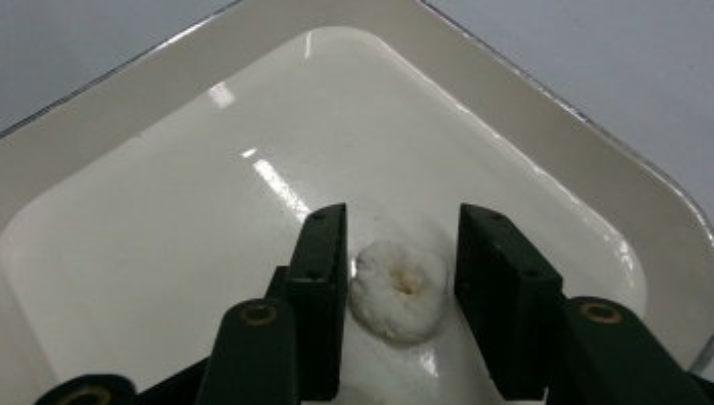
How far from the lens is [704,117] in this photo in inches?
5.32

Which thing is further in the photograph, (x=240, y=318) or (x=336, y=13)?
(x=336, y=13)

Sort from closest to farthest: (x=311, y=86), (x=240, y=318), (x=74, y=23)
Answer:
1. (x=240, y=318)
2. (x=311, y=86)
3. (x=74, y=23)

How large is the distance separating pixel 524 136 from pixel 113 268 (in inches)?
4.62

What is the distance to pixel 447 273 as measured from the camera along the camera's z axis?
10.5cm

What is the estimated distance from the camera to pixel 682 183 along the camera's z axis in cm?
12.5

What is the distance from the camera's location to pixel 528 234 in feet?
0.383

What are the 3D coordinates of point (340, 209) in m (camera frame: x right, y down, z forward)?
(-0.003, 0.002, 0.092)

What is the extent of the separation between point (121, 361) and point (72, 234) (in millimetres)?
40

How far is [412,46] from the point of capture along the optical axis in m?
0.143

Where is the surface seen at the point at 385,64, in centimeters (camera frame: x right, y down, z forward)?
(0.9, -4.5, 14.7)

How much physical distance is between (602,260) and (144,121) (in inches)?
5.36

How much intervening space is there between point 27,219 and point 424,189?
111 mm

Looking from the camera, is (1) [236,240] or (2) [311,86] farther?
(2) [311,86]

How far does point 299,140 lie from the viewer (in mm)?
134

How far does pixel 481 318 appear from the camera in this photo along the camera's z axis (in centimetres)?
8.2

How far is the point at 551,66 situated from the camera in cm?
14.7

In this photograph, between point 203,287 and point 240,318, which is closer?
point 240,318

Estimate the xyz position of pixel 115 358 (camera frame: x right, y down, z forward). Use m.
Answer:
(-0.058, 0.037, 0.106)

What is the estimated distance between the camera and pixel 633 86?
0.465 feet

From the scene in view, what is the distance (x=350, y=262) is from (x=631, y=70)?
11.3cm

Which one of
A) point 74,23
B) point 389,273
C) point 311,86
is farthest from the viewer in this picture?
point 74,23

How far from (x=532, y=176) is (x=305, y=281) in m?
0.083
